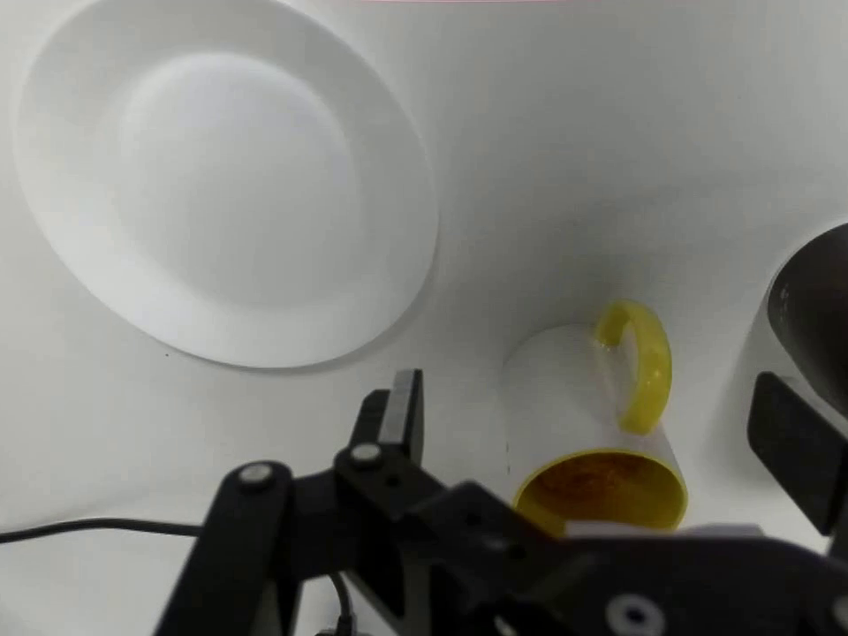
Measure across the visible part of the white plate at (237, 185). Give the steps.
Actual size ≈ 19.1 cm
Edge pixels: (20, 184), (434, 184)
Size in pixels = 434 - 20 = 414 px
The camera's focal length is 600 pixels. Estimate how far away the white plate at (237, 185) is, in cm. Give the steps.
Distance from the camera = focal length × actual size / size in pixels = 600 × 19.1 / 414 = 27.7 cm
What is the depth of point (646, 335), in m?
0.272
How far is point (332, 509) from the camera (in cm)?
11.0
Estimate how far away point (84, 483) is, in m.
0.420
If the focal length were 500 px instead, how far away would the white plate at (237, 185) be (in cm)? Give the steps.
Distance from the camera = focal length × actual size / size in pixels = 500 × 19.1 / 414 = 23.1 cm
